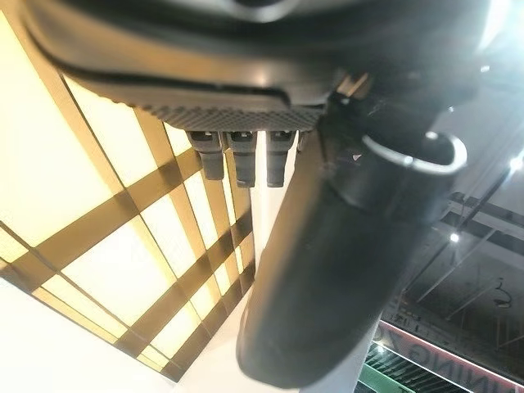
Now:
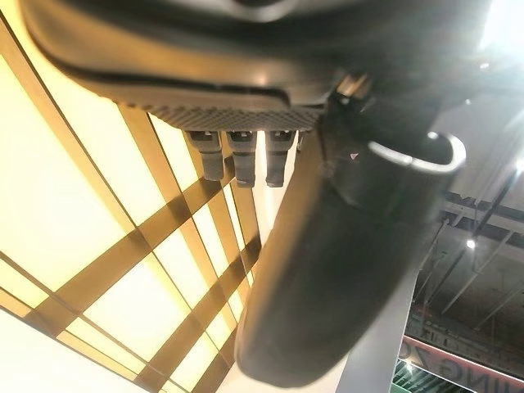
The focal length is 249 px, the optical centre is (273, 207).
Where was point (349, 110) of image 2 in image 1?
on the gripper
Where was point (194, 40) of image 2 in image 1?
on the gripper
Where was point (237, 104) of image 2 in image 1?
on the gripper
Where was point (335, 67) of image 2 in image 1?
on the gripper
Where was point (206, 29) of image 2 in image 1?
on the gripper
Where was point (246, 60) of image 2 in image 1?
on the gripper
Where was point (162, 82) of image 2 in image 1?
on the gripper
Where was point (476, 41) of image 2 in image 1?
on the gripper
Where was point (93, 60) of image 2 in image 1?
on the gripper
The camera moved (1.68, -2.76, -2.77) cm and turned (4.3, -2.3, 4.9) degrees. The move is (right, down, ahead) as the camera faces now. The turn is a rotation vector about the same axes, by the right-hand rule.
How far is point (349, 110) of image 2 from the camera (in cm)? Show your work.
In image 1: it moves with the camera, so can't triangulate
Depth ≈ 5.6 cm
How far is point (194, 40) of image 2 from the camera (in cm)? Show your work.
In image 1: it moves with the camera, so can't triangulate
Depth ≈ 4.4 cm
